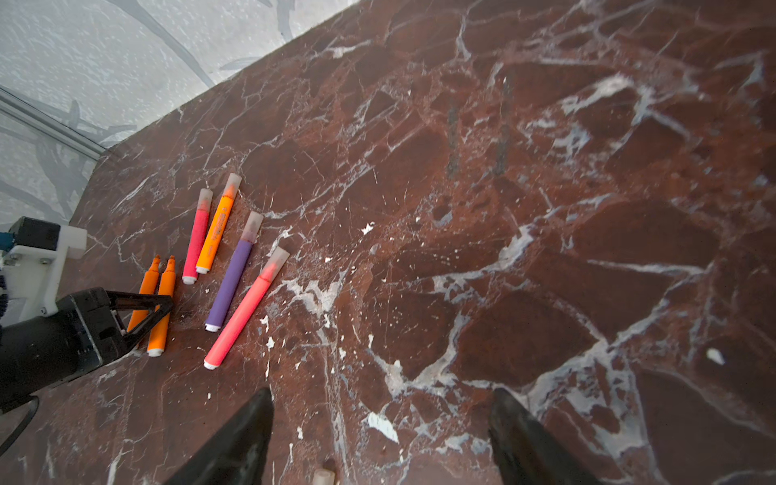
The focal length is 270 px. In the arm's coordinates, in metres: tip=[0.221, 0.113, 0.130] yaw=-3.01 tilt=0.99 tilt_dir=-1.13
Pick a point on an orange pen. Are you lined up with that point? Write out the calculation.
Orange pen: at (157, 340)
Where the gripper would land if it went straight down: (445, 393)
Offset right in the image ~ -0.327 m
Offset up in the image ~ 0.051 m
Image right, in the arm's axes = (cos(yaw), sin(yaw)) = (cos(-3.01), sin(-3.01)) = (-0.991, -0.131)
Image up, in the arm's axes = (-sin(yaw), cos(yaw)) = (0.131, -0.991)
Move = offset right * image right + offset up * image up = -0.327 * (-0.991, -0.131) + 0.051 * (0.131, -0.991) = (0.331, -0.008) m
Goal = tip + move = (0.221, 0.113) + (0.331, -0.008) = (0.552, 0.105) m
Length of the move = sqrt(0.331**2 + (-0.008)**2) = 0.331 m
Lined up (within 0.02 m)? 0.331 >= 0.02, so no
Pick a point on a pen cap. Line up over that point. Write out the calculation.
Pen cap: at (254, 219)
Where the gripper would land if it went straight down: (445, 393)
Offset right in the image ~ -0.209 m
Offset up in the image ~ 0.177 m
Image right, in the arm's axes = (cos(yaw), sin(yaw)) = (cos(-3.01), sin(-3.01)) = (-0.991, -0.131)
Image up, in the arm's axes = (-sin(yaw), cos(yaw)) = (0.131, -0.991)
Move = offset right * image right + offset up * image up = -0.209 * (-0.991, -0.131) + 0.177 * (0.131, -0.991) = (0.230, -0.148) m
Goal = tip + move = (0.221, 0.113) + (0.230, -0.148) = (0.451, -0.035) m
Length of the move = sqrt(0.230**2 + (-0.148)**2) = 0.274 m
Lined up before the move (within 0.02 m)? 0.274 >= 0.02, so no
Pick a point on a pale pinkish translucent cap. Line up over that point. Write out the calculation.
Pale pinkish translucent cap: at (270, 270)
Where the gripper would land if it went straight down: (445, 393)
Offset right in the image ~ -0.168 m
Offset up in the image ~ 0.109 m
Image right, in the arm's axes = (cos(yaw), sin(yaw)) = (cos(-3.01), sin(-3.01)) = (-0.991, -0.131)
Image up, in the arm's axes = (-sin(yaw), cos(yaw)) = (0.131, -0.991)
Move = offset right * image right + offset up * image up = -0.168 * (-0.991, -0.131) + 0.109 * (0.131, -0.991) = (0.181, -0.086) m
Goal = tip + move = (0.221, 0.113) + (0.181, -0.086) = (0.402, 0.027) m
Length of the move = sqrt(0.181**2 + (-0.086)**2) = 0.200 m
Lined up before the move (within 0.02 m)? 0.200 >= 0.02, so no
